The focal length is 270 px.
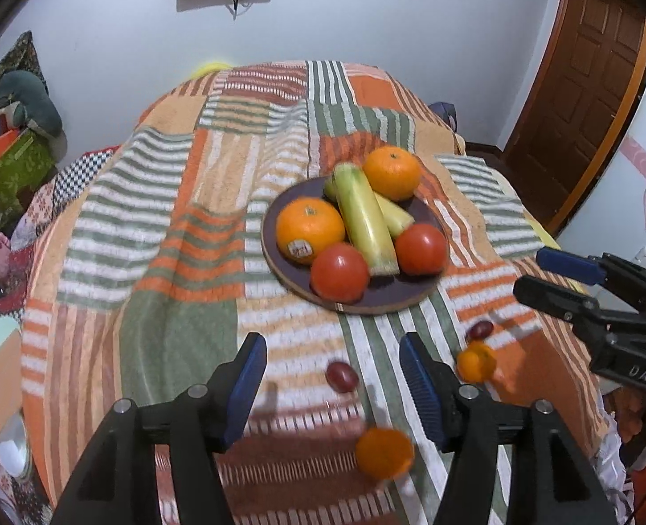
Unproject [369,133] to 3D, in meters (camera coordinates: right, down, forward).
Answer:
(0.076, -0.217, 0.419)

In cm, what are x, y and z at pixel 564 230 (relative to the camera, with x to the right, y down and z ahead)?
(119.3, -17.0, 95.6)

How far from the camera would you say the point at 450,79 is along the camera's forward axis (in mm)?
1298

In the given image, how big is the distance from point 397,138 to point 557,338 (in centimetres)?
42.1

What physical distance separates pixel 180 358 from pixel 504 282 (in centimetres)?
32.4

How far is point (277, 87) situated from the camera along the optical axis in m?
0.478

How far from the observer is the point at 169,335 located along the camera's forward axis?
0.194 meters

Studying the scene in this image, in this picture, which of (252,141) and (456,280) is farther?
(252,141)

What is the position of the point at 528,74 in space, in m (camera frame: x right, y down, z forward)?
(1.530, -1.450, 1.252)

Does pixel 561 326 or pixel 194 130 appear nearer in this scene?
pixel 561 326

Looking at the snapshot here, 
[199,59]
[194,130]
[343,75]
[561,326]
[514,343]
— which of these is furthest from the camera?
[199,59]

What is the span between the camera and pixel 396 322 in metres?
0.225

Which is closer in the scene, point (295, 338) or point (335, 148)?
point (295, 338)

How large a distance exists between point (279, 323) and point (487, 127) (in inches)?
88.80

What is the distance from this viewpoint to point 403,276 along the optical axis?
25.5 cm

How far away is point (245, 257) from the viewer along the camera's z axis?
0.822 feet

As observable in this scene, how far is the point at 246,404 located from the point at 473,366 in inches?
6.76

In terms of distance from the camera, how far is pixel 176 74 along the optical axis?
2.988ft

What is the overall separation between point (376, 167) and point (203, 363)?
25.3 centimetres

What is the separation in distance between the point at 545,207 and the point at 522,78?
1.032 meters

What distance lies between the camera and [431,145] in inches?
19.48

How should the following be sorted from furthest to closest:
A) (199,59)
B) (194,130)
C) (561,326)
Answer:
1. (199,59)
2. (194,130)
3. (561,326)

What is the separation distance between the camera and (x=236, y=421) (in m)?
0.072
